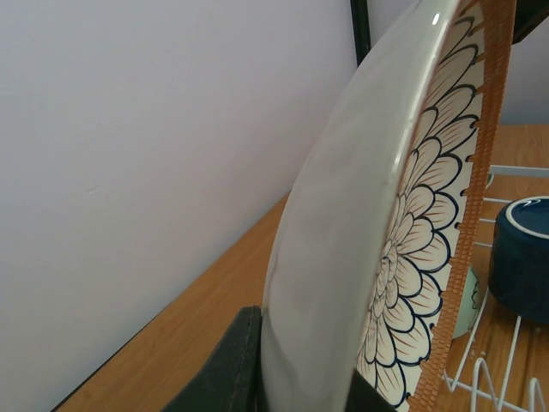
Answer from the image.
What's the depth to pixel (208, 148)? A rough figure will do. 52 centimetres
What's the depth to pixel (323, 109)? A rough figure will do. 76 centimetres
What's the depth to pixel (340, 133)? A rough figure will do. 7 centimetres
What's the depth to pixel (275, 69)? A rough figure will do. 61 centimetres
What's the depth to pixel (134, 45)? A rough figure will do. 41 centimetres
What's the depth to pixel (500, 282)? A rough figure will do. 32 centimetres
